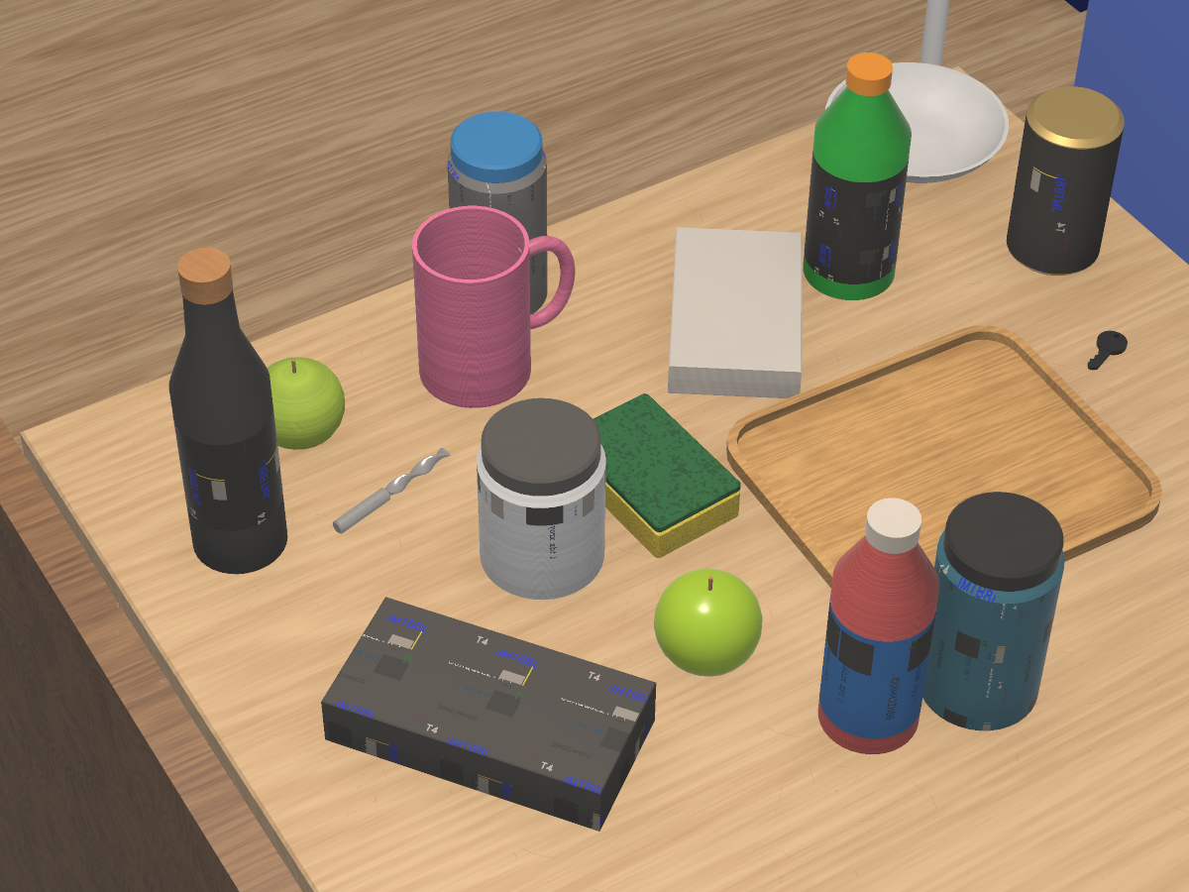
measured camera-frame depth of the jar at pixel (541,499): 1.54 m
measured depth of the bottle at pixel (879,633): 1.45 m
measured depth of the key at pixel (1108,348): 1.77 m
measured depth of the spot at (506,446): 1.55 m
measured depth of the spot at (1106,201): 1.79 m
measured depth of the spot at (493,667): 1.52 m
